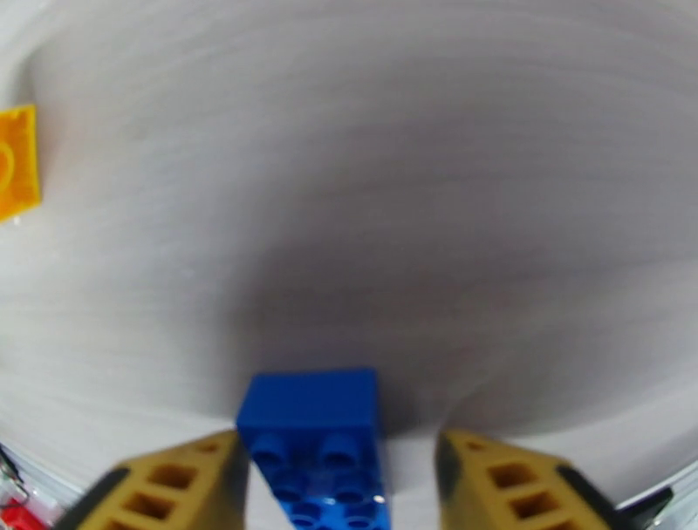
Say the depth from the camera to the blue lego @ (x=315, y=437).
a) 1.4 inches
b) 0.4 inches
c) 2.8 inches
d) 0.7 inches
c) 2.8 inches
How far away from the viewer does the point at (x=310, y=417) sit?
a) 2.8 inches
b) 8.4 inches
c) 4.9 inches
a) 2.8 inches
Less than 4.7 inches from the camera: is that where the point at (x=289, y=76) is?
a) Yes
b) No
a) Yes
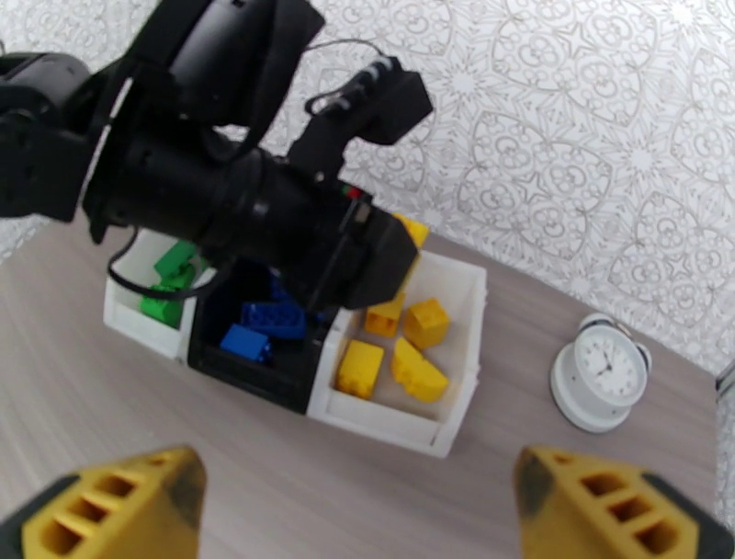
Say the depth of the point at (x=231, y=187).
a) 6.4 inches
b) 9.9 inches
a) 6.4 inches
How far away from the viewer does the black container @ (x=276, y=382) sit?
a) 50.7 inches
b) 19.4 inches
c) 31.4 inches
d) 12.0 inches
d) 12.0 inches
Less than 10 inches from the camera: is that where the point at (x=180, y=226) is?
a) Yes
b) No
a) Yes
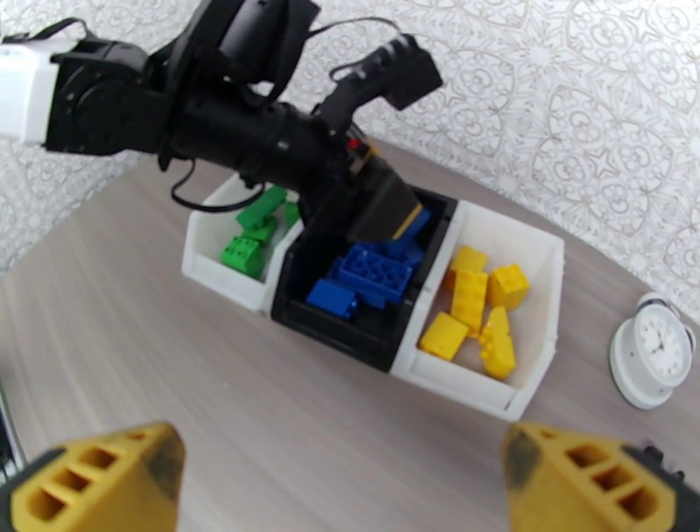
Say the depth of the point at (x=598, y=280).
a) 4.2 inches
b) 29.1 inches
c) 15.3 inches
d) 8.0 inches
c) 15.3 inches
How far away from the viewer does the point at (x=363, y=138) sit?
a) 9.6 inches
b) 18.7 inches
a) 9.6 inches
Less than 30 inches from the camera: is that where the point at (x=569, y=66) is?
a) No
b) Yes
b) Yes
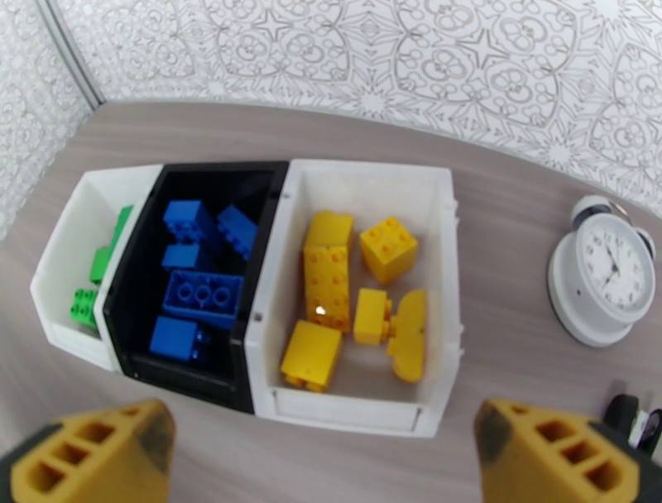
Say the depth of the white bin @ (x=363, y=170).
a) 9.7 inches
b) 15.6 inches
a) 9.7 inches
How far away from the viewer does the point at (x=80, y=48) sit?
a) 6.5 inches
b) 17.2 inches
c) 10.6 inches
b) 17.2 inches
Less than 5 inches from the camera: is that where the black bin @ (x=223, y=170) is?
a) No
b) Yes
a) No
